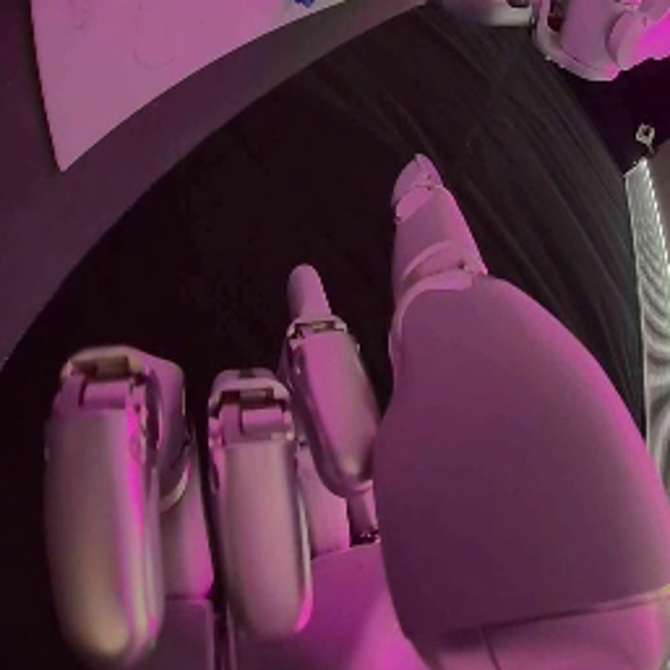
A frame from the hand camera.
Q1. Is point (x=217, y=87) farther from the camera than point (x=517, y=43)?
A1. no

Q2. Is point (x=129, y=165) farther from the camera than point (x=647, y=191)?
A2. no

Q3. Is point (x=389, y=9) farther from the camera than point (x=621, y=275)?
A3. no

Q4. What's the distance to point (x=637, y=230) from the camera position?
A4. 5.8ft

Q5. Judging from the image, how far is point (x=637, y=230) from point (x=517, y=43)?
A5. 4.4ft

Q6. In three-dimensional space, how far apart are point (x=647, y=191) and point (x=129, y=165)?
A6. 10.2ft

